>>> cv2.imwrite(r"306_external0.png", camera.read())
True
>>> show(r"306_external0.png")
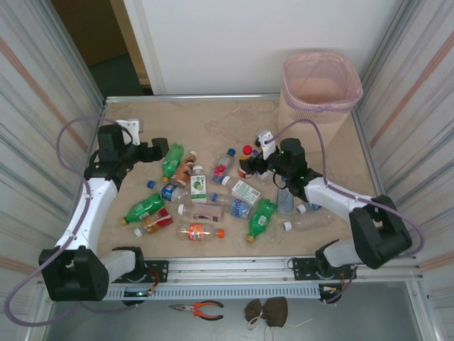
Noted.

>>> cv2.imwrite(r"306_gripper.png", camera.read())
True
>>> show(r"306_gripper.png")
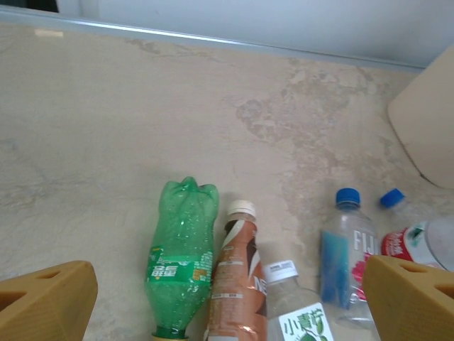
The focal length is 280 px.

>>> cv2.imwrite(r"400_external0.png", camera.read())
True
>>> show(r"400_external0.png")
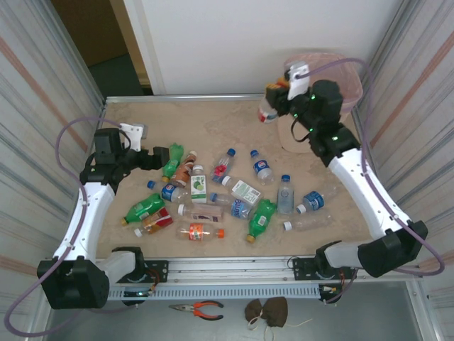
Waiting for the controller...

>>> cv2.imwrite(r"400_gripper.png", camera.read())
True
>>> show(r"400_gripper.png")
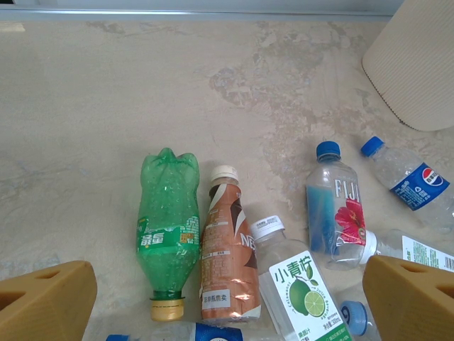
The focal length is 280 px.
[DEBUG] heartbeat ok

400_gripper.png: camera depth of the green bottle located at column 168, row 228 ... 0.25m
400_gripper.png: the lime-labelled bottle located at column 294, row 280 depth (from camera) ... 0.27m
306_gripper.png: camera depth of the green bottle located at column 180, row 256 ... 0.24m
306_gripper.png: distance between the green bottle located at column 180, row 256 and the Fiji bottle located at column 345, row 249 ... 0.18m
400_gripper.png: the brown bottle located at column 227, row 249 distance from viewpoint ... 0.26m
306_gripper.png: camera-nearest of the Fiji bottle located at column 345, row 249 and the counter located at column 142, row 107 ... the Fiji bottle
